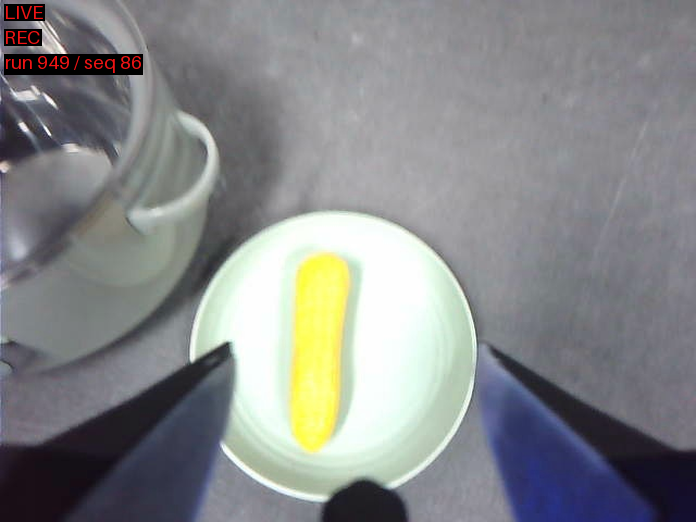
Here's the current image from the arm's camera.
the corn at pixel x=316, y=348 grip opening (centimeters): 3.4
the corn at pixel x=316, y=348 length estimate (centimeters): 13.5
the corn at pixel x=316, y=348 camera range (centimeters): 32.7
